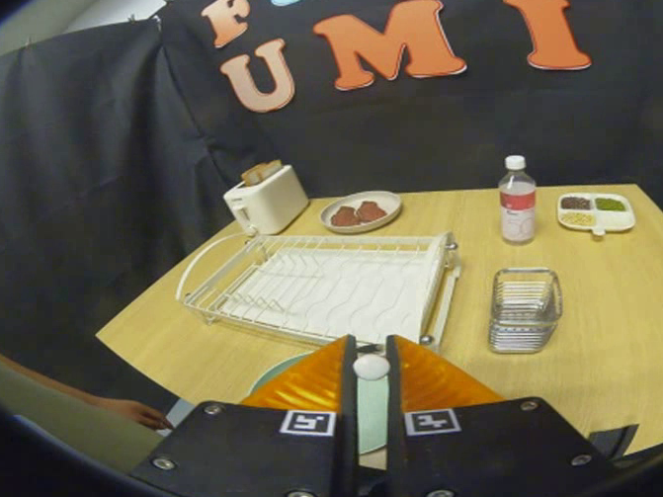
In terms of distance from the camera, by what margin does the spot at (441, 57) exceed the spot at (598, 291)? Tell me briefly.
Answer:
218 mm farther.
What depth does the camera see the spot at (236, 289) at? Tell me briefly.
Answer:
623 mm.
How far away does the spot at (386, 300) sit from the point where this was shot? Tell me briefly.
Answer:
That's 477 mm.
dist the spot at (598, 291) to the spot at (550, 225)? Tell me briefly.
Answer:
I get 201 mm.
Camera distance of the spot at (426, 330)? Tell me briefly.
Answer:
Close to 410 mm.
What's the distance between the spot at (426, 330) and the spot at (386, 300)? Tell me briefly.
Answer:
I get 88 mm.
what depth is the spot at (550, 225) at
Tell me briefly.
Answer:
502 mm.
